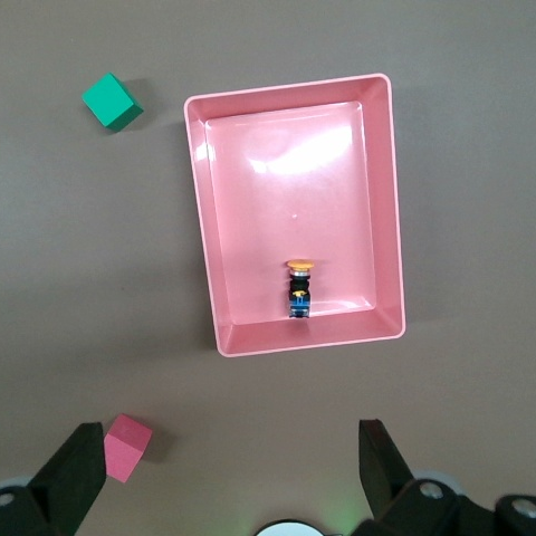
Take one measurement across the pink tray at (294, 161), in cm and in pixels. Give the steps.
Physical span ≈ 32.6 cm
Edges: (286, 86), (317, 345)
Span in pixels = √((317 − 286)² + (345 − 86)²) = 261 px
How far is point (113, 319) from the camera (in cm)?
65.2
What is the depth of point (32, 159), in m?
0.607
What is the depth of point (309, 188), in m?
0.612
